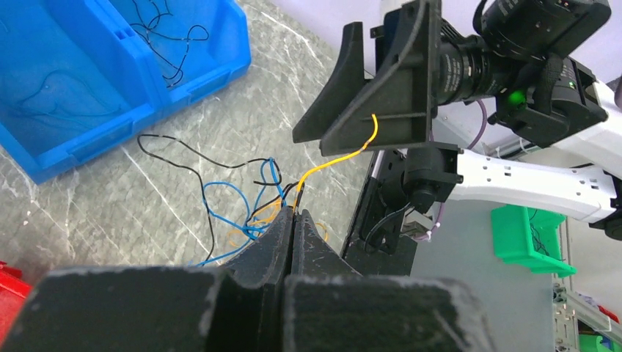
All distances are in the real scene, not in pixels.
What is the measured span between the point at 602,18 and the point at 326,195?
37.1 centimetres

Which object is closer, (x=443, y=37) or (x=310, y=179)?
(x=443, y=37)

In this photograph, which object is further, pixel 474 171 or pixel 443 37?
pixel 474 171

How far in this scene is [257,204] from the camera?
0.458 m

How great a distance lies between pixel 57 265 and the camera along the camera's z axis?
13.17 inches

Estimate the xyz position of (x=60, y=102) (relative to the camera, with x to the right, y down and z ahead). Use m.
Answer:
(-0.310, -0.094, 0.389)

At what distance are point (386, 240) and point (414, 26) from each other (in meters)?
0.378

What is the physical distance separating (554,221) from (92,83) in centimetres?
87.6

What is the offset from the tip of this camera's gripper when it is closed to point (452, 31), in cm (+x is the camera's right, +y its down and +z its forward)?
(12.6, -14.1, 11.4)

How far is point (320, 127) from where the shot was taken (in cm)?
28.5

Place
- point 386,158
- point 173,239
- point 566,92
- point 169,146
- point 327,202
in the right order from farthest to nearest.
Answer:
point 386,158, point 327,202, point 169,146, point 173,239, point 566,92

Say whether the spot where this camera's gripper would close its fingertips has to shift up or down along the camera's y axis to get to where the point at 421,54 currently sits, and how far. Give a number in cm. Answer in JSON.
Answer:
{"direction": "up", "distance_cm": 10.5}

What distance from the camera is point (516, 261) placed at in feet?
2.025

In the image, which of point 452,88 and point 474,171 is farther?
point 474,171

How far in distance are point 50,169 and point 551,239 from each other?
882 millimetres

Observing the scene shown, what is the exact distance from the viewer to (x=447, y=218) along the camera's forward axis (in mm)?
613

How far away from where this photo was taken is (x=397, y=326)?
0.101 feet

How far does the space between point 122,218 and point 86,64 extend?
8.52 inches

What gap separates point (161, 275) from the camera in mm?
34

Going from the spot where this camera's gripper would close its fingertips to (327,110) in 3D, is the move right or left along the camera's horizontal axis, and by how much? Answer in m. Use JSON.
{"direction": "right", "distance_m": 0.022}

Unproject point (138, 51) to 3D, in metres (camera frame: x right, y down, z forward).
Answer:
(-0.185, -0.136, 0.339)

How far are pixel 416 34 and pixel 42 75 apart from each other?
0.444m

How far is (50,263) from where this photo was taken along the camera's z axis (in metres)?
0.333

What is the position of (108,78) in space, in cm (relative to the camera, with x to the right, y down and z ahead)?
(-27.0, -13.3, 41.9)

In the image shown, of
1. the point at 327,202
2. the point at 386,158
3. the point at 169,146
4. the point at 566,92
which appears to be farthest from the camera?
the point at 386,158

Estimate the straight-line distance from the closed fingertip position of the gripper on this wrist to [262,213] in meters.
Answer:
0.317

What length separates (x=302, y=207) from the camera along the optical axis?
489mm
